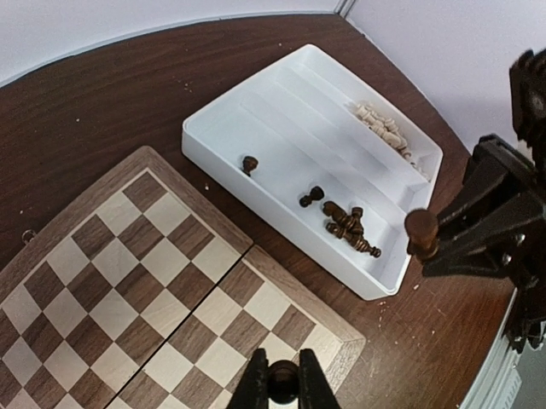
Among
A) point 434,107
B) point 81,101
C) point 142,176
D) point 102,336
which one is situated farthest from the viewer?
point 434,107

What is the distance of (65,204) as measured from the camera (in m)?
0.23

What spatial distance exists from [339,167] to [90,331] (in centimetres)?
30.1

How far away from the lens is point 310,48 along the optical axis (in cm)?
38.8

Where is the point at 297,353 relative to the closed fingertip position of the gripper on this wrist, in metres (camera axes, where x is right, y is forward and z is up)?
(0.013, 0.130, -0.066)

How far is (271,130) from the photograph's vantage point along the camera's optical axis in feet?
1.12

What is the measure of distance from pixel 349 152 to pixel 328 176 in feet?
0.19

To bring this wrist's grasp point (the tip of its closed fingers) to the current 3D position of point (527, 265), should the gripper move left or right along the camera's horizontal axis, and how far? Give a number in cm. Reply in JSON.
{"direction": "right", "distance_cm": 15.9}

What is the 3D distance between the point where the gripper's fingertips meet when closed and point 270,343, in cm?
13.9

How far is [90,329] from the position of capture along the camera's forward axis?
17.6cm

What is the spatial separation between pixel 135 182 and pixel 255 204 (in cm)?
11.7

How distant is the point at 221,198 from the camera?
0.29 metres

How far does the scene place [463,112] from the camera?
532 mm

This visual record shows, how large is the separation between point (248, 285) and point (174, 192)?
10.6 centimetres

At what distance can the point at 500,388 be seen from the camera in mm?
301

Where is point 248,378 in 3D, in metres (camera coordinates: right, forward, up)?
(-0.009, 0.072, -0.047)

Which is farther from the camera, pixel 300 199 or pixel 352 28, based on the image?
pixel 352 28

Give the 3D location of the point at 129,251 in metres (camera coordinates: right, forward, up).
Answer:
(-0.124, 0.212, -0.032)

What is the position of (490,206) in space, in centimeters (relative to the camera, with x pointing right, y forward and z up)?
(12.4, 14.0, 0.4)

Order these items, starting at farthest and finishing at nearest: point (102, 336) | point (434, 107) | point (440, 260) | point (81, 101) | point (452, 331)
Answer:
point (434, 107) > point (452, 331) > point (81, 101) > point (102, 336) > point (440, 260)

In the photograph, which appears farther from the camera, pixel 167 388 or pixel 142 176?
pixel 142 176

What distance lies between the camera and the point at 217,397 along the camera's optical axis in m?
0.19

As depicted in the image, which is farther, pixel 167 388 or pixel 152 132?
pixel 152 132

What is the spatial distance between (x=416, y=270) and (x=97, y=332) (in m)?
0.35

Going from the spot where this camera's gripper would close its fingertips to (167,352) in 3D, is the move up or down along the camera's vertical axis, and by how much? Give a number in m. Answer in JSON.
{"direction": "down", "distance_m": 0.053}

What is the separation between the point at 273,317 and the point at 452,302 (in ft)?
0.87

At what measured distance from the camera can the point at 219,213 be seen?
0.25 m
